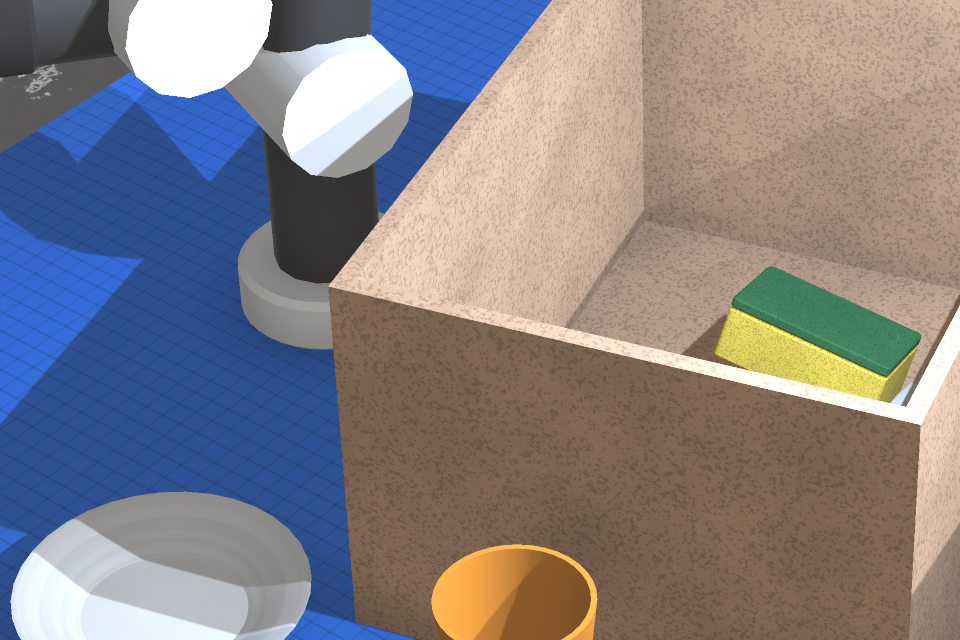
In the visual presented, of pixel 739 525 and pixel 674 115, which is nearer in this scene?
pixel 739 525

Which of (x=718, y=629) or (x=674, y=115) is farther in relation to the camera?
(x=674, y=115)

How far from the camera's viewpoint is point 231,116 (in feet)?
6.937

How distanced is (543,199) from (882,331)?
7.94 inches

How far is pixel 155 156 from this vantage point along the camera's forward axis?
208.1 centimetres

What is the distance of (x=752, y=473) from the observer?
5.074ft

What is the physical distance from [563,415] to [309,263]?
361 mm

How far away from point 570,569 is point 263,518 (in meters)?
0.242

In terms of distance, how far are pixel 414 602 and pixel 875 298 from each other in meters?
0.388

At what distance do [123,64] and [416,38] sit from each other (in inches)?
47.33

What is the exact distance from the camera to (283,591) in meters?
1.722

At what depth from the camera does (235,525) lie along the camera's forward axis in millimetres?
1765

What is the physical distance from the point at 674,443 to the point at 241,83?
0.416 m

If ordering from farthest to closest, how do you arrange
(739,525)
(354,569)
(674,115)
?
1. (674,115)
2. (354,569)
3. (739,525)

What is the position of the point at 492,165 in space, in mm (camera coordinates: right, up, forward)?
(7, 82, 1735)

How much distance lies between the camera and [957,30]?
1.827m

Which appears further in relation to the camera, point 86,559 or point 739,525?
point 86,559

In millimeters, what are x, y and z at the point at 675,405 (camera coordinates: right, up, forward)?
(92, -40, 1542)

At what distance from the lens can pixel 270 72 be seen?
1.820m

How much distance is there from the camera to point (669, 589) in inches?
63.52

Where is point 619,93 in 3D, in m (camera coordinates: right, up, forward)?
(0.081, 0.132, 1.903)

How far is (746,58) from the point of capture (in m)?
1.897

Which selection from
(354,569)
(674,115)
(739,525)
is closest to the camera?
(739,525)
